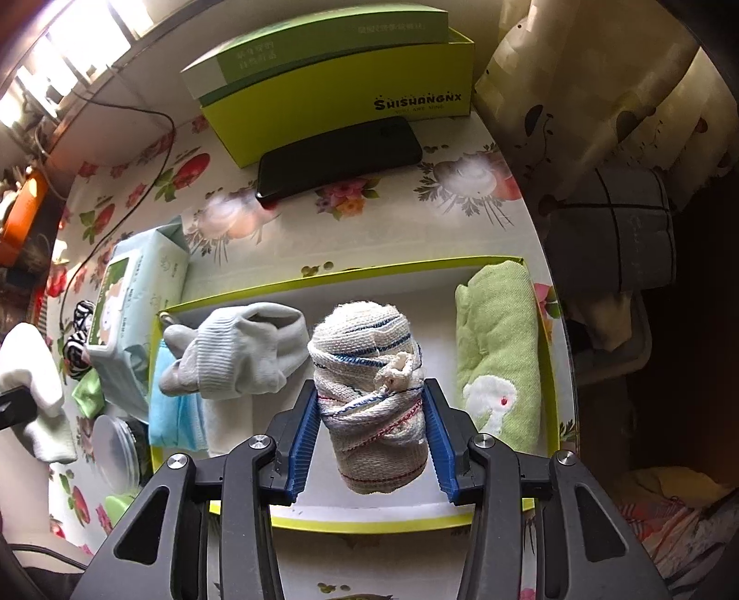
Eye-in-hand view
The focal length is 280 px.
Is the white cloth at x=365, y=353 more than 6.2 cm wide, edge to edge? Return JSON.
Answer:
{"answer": false}
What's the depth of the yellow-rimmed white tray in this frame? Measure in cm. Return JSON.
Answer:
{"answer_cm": 18.6}
